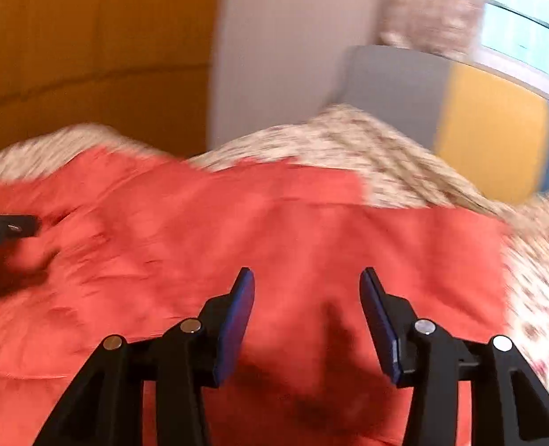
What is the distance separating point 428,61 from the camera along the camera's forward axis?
2.190 feet

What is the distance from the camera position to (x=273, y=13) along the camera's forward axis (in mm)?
1139

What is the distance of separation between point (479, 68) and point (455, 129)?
0.254 m

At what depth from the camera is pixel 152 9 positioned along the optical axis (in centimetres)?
92.4

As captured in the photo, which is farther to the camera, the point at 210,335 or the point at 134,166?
the point at 134,166

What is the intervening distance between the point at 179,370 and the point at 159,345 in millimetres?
14

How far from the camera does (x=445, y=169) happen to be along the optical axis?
2.156ft

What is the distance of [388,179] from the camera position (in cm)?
77.0

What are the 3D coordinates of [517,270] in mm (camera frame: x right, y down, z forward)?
(464, 102, 368)

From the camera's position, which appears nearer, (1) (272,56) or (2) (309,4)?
(2) (309,4)

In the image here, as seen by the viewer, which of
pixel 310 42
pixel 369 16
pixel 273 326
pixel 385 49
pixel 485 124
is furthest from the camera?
pixel 310 42

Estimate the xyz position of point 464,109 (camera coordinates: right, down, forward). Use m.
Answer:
(0.572, -0.344, 0.635)

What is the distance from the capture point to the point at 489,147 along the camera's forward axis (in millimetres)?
612

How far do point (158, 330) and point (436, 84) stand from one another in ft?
3.020

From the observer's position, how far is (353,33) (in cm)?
97.8

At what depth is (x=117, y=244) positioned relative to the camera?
225mm

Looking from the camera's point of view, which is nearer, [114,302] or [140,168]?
[114,302]

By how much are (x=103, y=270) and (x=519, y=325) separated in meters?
0.430

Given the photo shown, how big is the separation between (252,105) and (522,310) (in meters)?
1.564

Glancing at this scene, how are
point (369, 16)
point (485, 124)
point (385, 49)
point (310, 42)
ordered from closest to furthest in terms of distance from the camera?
point (485, 124) → point (385, 49) → point (369, 16) → point (310, 42)

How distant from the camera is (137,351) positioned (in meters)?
0.071

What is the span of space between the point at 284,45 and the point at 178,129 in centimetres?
75.8

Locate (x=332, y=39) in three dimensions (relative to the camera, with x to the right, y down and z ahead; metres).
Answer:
(0.250, -0.855, 1.049)
